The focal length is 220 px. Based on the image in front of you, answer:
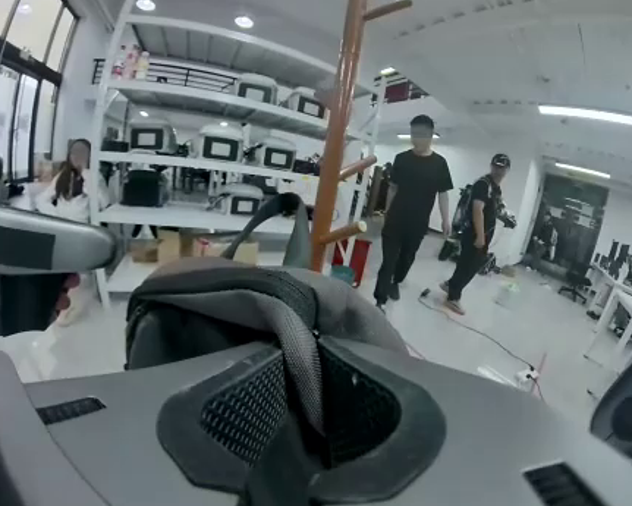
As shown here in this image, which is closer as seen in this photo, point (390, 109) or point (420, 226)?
point (420, 226)

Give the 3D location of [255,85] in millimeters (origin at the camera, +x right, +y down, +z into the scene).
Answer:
(-402, -1128, 1223)

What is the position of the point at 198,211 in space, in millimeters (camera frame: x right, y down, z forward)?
(-862, -292, 1481)

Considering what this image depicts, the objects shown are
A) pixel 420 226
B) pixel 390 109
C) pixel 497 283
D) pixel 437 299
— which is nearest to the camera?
pixel 420 226

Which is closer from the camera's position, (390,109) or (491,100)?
(491,100)

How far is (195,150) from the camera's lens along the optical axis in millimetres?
1214

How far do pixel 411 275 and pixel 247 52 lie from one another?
3.020 meters

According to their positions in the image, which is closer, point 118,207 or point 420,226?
point 118,207

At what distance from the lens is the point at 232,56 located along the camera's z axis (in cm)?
118.5

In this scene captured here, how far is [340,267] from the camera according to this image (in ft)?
6.577

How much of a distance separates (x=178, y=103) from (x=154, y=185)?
60.8cm

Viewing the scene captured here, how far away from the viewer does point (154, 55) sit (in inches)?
42.60

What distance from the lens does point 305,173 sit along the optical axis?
1787 mm

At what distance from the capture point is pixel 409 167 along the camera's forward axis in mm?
1691

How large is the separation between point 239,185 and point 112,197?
968 millimetres

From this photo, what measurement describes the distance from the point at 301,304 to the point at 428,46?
9.629ft

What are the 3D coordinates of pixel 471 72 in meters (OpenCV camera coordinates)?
(2.079, -2.292, 2.008)

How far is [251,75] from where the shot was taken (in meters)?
1.190

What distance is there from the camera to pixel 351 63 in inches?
10.41

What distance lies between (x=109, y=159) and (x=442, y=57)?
11.435 ft

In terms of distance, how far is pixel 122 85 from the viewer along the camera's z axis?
0.762 meters

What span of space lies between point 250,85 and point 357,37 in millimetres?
1345

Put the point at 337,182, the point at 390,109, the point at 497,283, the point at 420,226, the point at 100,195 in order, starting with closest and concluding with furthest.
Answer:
the point at 337,182
the point at 100,195
the point at 420,226
the point at 497,283
the point at 390,109
